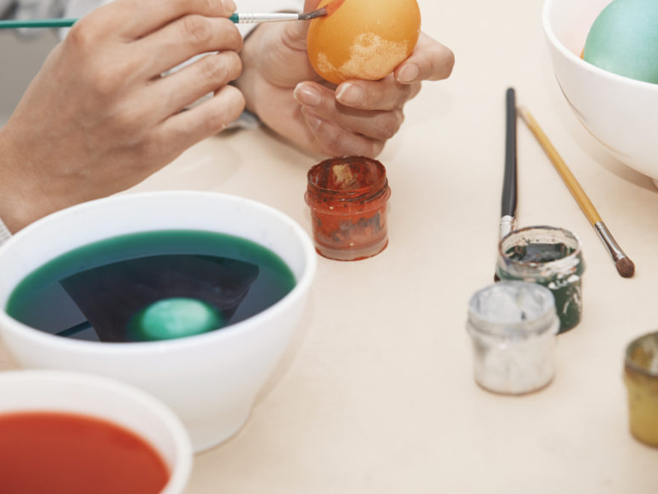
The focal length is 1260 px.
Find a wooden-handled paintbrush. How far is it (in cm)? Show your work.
Pixel: (581, 198)
Edge pixels: (521, 106), (631, 275)
Apparent size = √((631 − 521)² + (275 − 106)²) = 202 px
Actual size ≈ 9.3 cm
Depth = focal length × actual size ÷ apparent size = 1260 × 9.3 ÷ 202 = 58.0 cm
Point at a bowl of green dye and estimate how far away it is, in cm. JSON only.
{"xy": [152, 278], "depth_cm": 49.6}
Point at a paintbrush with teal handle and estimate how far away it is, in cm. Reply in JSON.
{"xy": [236, 20], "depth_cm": 58.6}
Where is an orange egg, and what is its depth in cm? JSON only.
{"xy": [365, 29], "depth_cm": 57.7}
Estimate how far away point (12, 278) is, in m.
0.482
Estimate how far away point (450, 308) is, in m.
0.534
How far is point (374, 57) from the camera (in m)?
0.590
